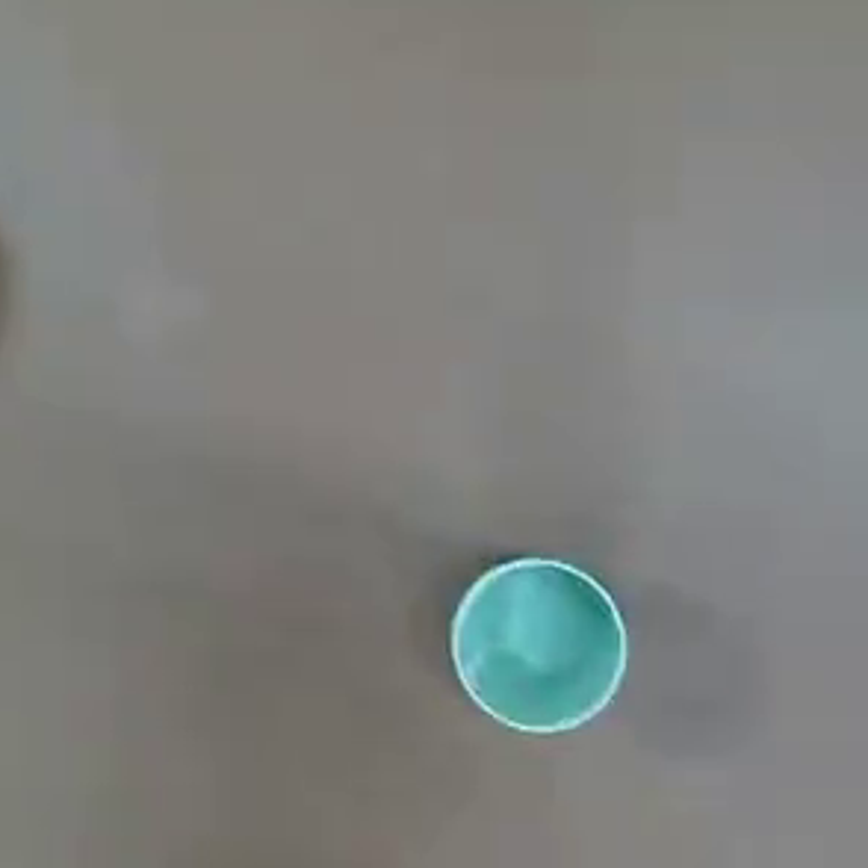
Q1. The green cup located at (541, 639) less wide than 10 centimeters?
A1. yes

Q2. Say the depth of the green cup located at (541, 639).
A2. 0.573 meters

